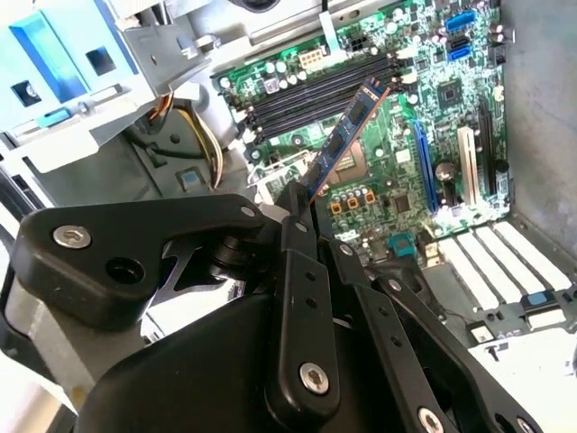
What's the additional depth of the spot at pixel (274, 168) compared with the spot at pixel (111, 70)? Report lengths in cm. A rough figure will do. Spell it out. eighteen centimetres
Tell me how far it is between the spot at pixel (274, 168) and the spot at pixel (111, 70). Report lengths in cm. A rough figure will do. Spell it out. nineteen centimetres
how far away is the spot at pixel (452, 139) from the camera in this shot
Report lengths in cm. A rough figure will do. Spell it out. thirty-five centimetres
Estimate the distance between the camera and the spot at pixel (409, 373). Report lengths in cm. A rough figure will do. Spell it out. seven centimetres
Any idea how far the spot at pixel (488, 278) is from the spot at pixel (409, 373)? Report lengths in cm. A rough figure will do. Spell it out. thirty-one centimetres
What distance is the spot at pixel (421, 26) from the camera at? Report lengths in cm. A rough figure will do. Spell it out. thirty centimetres
